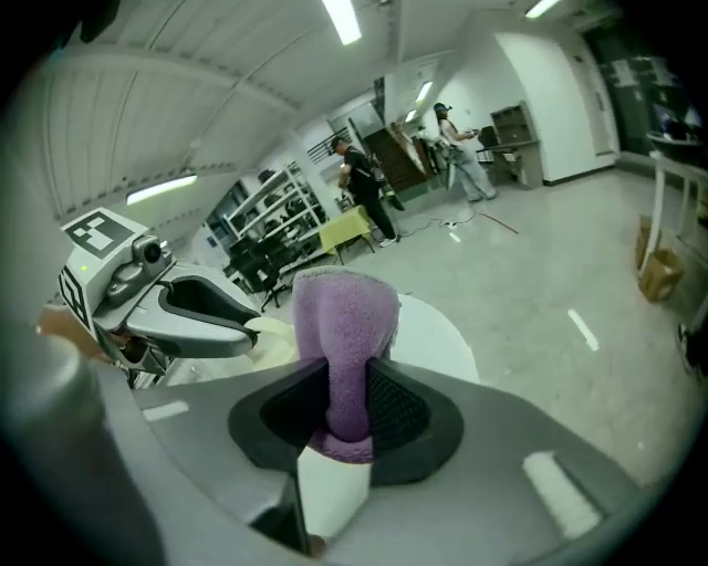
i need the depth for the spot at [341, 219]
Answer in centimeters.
Around 227.4 centimeters

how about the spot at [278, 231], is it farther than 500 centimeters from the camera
Nope

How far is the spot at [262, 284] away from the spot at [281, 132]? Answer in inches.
Around 122.6 inches

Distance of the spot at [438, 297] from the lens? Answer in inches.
Around 48.1 inches

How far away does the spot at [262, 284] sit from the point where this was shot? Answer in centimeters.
Around 246.5 centimeters

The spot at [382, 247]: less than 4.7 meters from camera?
Yep

